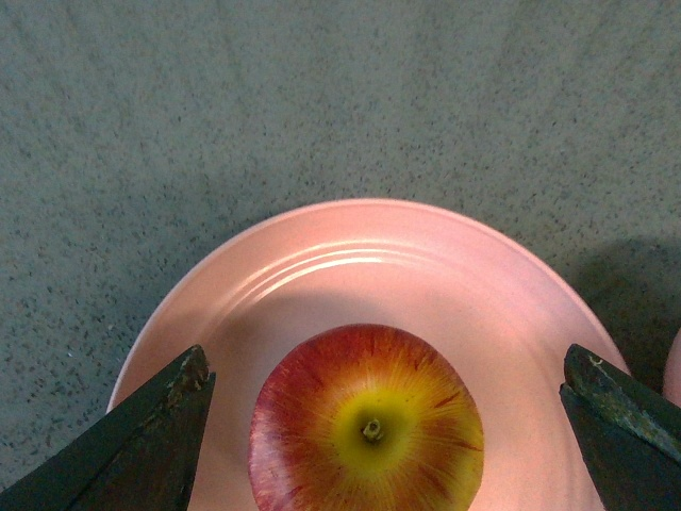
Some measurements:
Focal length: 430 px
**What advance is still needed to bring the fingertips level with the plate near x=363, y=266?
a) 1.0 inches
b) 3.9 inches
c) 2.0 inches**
b)

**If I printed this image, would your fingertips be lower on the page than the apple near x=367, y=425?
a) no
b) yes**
a)

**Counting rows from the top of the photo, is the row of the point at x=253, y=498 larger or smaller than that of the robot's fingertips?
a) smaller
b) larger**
b)

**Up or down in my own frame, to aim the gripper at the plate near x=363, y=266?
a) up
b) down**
b)

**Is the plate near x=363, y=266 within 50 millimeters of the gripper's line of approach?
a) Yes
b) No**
a)

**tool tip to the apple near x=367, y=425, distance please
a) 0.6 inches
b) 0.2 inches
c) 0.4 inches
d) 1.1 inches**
d)

